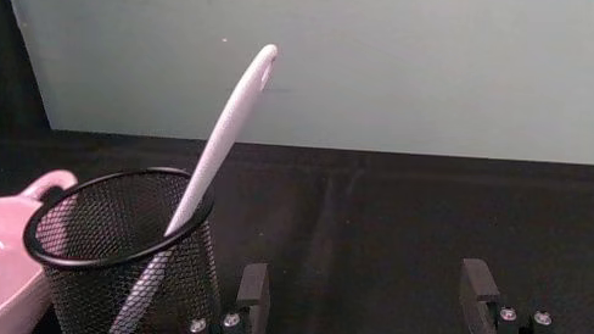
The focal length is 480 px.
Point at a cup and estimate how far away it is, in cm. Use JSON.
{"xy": [78, 295], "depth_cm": 21.8}
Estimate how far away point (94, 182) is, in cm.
27.5
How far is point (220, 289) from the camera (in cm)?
34.2
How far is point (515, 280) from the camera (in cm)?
33.9
